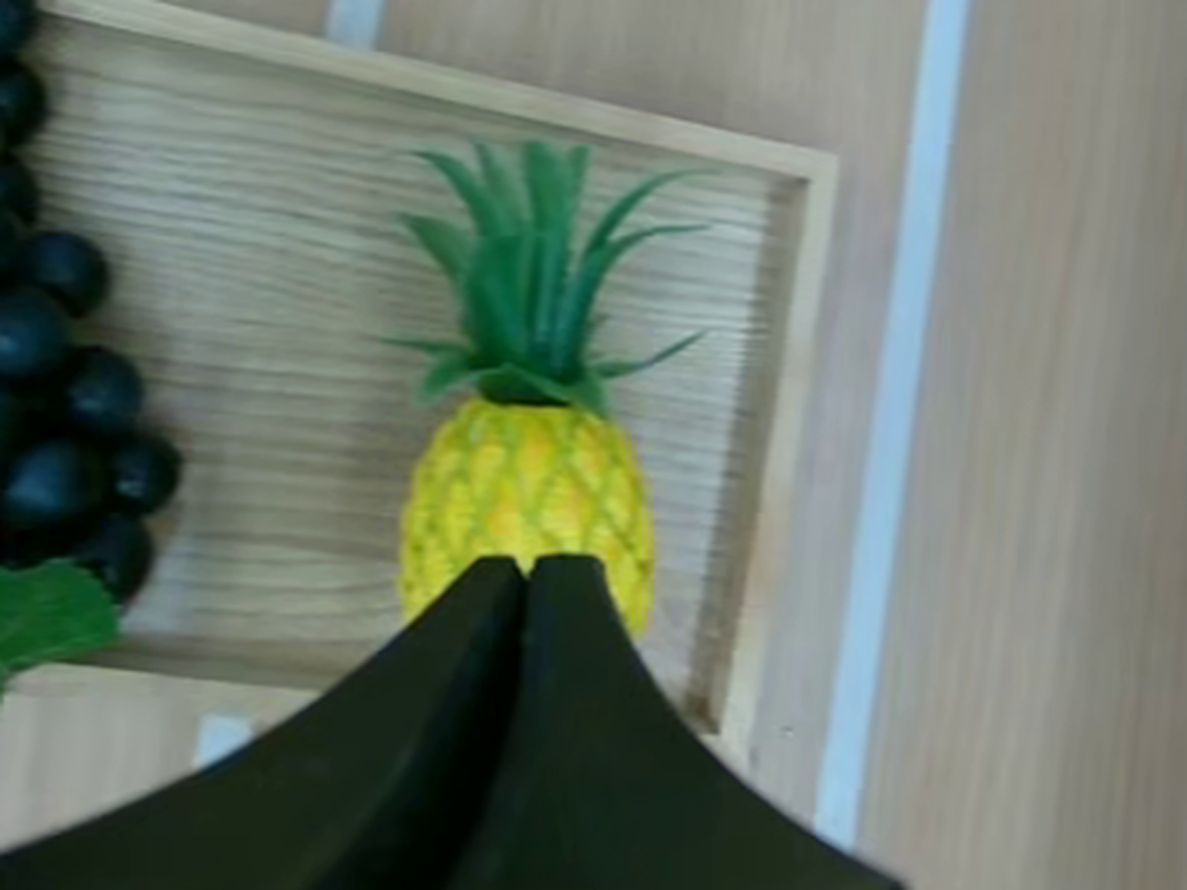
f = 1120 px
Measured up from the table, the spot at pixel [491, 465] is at 6 cm.
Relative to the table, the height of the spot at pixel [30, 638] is 4 cm.
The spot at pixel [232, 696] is 2 cm above the table.
